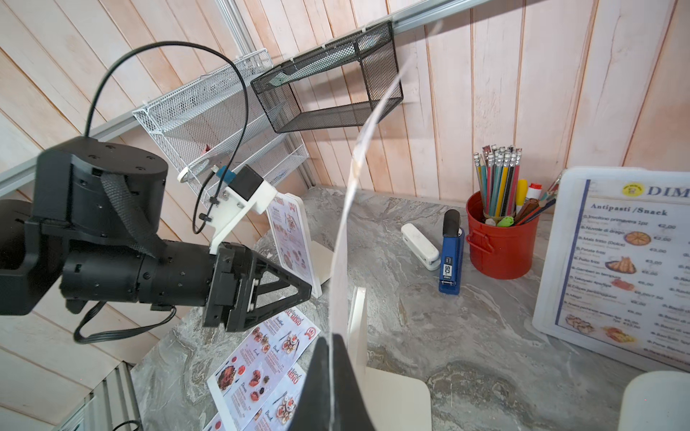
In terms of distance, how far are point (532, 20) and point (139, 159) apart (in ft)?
1.76

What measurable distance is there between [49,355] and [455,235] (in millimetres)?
882

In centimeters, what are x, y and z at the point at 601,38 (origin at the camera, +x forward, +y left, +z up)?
(33.1, -37.2, 22.2)

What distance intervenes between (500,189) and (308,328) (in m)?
0.42

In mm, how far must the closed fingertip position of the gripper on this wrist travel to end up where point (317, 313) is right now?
441

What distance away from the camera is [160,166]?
19.7 centimetres

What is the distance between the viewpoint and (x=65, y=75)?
0.50 m

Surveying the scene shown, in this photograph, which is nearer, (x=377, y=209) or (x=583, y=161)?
(x=583, y=161)

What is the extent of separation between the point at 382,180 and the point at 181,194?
1.883 ft

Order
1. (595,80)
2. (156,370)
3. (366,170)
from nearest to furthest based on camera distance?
(595,80), (156,370), (366,170)

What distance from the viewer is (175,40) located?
2.035ft

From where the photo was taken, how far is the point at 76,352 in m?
0.55

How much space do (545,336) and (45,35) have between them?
1.01 meters

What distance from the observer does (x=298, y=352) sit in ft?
1.51

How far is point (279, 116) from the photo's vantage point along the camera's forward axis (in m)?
0.67

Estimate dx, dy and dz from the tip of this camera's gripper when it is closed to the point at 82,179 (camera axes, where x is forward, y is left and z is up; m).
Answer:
(0.074, 0.175, 0.073)

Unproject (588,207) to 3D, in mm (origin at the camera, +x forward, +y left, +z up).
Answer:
(262, -280, 5)

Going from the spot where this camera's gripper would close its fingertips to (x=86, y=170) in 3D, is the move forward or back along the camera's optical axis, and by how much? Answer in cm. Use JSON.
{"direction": "forward", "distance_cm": 7.2}

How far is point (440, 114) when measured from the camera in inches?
20.50

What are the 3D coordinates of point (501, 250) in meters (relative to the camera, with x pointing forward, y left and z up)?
(0.379, -0.268, -0.056)

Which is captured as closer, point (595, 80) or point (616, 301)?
point (616, 301)

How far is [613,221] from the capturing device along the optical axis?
25.3cm

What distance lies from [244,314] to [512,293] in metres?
0.42

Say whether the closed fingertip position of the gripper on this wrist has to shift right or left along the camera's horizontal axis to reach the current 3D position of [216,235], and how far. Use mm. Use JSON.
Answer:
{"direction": "left", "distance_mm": 118}

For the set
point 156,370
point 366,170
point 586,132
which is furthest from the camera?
point 366,170

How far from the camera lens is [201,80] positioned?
570mm

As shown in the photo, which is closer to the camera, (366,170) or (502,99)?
(502,99)
